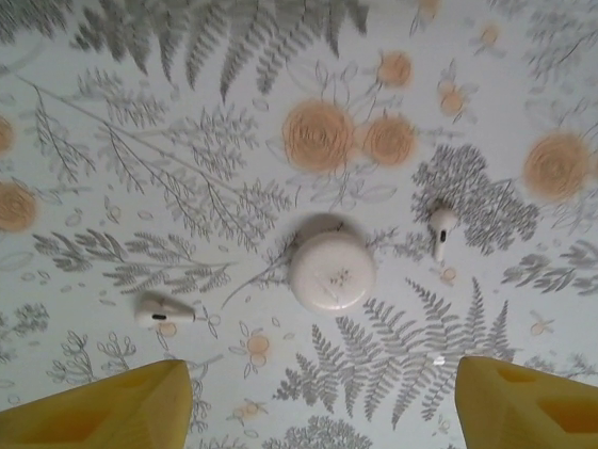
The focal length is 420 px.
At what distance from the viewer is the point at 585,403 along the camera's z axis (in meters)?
0.07

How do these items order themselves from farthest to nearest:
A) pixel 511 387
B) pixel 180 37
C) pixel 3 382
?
pixel 3 382 > pixel 180 37 > pixel 511 387

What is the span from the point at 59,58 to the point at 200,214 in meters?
0.11

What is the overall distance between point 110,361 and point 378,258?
173 mm

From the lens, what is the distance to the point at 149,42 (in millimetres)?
224

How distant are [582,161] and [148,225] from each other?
26.3 centimetres

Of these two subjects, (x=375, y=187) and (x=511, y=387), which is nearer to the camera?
(x=511, y=387)

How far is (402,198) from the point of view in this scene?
9.63 inches

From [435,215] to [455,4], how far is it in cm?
11.9

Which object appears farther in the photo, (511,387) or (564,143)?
(564,143)

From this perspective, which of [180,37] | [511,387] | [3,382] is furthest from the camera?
[3,382]

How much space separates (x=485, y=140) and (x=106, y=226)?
0.23m

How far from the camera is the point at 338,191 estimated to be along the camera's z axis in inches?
9.53

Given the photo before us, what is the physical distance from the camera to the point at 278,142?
0.24 meters

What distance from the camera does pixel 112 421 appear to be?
6.9cm

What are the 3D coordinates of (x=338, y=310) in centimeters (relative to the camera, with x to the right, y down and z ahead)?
(2.2, 4.9, 23.4)

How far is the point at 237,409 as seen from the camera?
0.26 meters

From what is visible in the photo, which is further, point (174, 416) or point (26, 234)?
point (26, 234)

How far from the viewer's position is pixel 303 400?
26.3 cm

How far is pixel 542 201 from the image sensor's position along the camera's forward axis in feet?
0.82

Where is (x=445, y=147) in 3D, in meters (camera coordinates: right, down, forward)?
(0.086, -0.045, 0.241)

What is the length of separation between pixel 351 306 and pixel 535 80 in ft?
0.56

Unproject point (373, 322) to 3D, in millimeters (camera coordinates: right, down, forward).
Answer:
(47, 61, 257)
